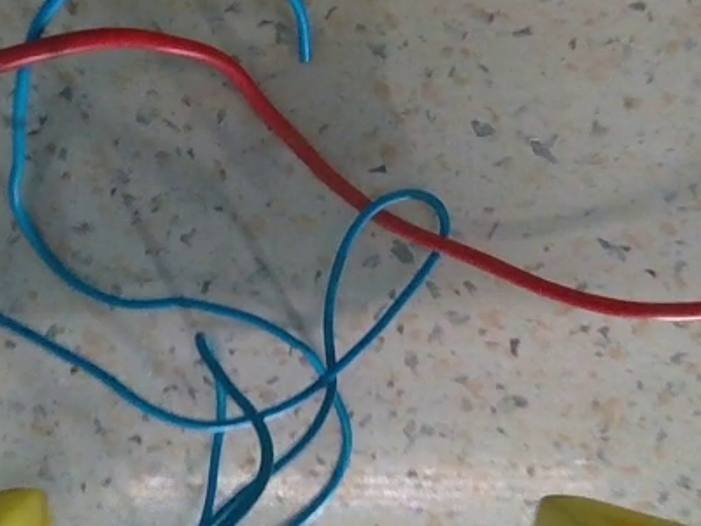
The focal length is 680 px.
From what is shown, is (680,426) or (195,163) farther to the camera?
(680,426)

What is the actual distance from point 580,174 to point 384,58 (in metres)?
0.042

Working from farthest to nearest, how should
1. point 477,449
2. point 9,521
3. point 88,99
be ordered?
point 477,449, point 88,99, point 9,521

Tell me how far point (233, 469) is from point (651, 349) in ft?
0.281

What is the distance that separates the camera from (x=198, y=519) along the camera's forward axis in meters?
0.135

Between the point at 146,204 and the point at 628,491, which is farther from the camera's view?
the point at 628,491

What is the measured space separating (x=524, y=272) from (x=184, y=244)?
0.209 ft

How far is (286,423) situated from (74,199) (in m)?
0.059

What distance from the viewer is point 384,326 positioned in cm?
12.6

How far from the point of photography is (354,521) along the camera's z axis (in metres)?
0.140

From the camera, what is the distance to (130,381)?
12.8cm

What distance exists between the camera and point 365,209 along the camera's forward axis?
125 millimetres

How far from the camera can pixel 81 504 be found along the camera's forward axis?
0.432 feet

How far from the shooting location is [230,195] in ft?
0.404

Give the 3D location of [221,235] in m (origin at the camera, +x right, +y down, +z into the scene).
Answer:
(-0.024, -0.005, 0.125)

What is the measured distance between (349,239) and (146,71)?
47mm

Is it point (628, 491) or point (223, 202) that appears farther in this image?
point (628, 491)

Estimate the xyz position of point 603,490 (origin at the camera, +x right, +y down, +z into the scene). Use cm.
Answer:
(5.2, 4.7, 14.5)

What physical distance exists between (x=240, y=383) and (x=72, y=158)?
0.172 feet

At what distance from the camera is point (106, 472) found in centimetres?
13.1

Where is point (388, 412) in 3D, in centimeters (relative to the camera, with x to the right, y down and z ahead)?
(0.7, 3.0, 13.6)

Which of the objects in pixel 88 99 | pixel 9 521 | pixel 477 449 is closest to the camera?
pixel 9 521

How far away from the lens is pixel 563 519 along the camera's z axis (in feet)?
0.281
